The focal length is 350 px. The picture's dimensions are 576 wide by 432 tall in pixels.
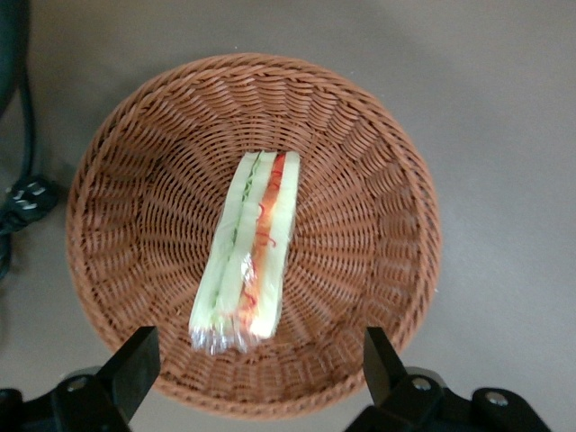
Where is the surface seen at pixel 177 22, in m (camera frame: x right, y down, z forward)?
(-0.096, -0.169, 0.297)

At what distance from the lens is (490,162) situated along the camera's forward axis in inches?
12.18

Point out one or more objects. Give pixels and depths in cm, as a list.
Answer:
- basket (360, 180): 30.4 cm

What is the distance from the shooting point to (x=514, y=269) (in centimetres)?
32.5

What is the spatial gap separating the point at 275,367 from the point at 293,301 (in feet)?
0.20

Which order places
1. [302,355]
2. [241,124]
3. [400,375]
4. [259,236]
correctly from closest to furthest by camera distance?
[400,375] < [259,236] < [241,124] < [302,355]

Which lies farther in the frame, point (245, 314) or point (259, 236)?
point (259, 236)

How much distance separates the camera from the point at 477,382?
345mm

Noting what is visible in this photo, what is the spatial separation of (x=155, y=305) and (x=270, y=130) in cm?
19.1

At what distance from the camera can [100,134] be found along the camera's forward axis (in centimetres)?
25.9

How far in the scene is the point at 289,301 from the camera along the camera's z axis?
31.7cm

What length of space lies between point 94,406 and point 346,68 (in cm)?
29.2

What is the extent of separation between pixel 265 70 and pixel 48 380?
373 millimetres

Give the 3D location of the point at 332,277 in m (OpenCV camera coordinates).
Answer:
(0.037, 0.051, 0.310)

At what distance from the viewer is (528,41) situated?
0.960ft

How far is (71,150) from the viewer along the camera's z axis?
31.7cm

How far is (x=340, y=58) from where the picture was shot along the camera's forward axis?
29.8 centimetres

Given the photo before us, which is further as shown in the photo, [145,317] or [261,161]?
[145,317]
